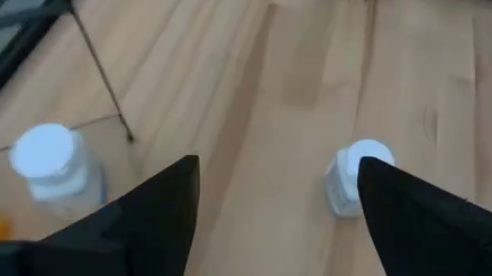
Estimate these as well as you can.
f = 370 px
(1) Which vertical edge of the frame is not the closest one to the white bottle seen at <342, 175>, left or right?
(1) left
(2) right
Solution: 1
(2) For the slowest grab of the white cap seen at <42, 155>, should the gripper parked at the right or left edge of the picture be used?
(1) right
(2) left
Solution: 1
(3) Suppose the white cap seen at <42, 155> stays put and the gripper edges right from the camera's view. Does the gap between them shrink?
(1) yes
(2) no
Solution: 2
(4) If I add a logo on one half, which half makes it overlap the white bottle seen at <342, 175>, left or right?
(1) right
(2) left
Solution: 1
